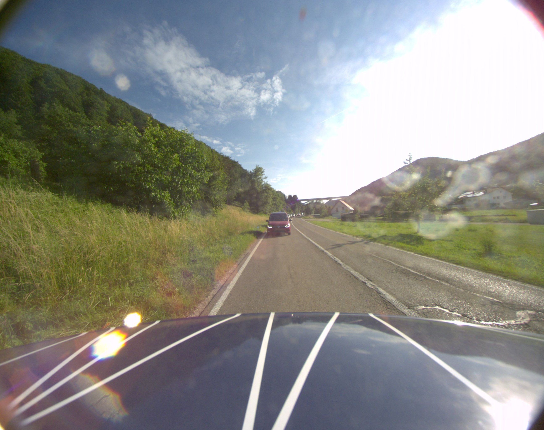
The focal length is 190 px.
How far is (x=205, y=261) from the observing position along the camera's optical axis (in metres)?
6.09

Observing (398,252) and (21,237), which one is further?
(398,252)

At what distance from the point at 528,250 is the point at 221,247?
15.8m

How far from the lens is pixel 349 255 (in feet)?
24.0

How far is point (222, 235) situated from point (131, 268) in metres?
8.19

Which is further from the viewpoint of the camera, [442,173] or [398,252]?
[442,173]

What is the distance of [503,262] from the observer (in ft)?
22.8

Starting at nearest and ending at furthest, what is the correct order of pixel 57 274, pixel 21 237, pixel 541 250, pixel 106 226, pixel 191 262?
pixel 57 274 → pixel 21 237 → pixel 191 262 → pixel 106 226 → pixel 541 250

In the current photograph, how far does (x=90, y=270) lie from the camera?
143 inches

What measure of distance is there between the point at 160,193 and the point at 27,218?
245 inches

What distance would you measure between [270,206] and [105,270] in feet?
177

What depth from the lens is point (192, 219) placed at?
14842 mm

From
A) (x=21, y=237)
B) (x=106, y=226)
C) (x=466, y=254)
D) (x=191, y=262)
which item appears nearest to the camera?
(x=21, y=237)

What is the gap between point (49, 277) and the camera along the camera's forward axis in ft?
11.5

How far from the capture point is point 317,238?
1251cm

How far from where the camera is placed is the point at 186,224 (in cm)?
1253

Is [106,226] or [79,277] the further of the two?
[106,226]

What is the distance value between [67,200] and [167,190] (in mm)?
4707

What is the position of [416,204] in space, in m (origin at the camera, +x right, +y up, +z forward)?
(12.55, 1.08, 16.66)

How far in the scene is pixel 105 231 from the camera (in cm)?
599

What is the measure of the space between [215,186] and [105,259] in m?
15.7

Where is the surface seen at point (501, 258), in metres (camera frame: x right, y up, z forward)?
(8.97, -1.61, 7.50)

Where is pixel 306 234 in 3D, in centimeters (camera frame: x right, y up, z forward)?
(273, -138, 1578)
